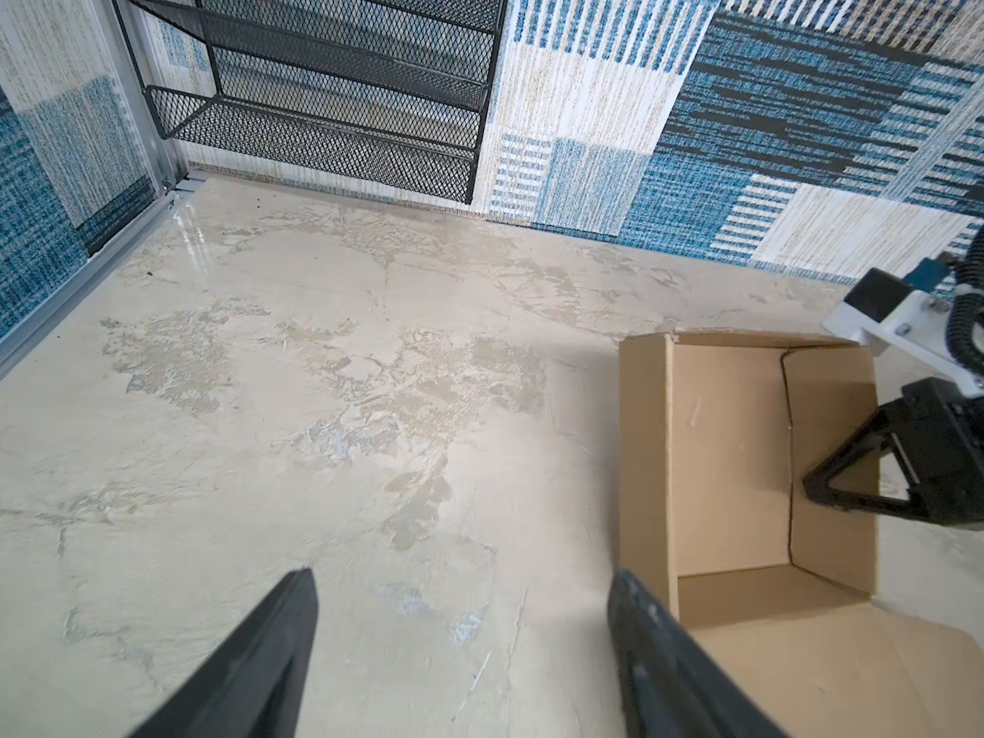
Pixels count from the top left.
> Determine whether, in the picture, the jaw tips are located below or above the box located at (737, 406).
below
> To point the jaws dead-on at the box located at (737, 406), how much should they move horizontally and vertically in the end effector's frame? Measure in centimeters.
right: 21.5 centimeters, then down: 8.3 centimeters
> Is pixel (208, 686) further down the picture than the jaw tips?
yes
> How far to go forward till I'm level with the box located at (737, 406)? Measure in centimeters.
approximately 19.9 centimeters
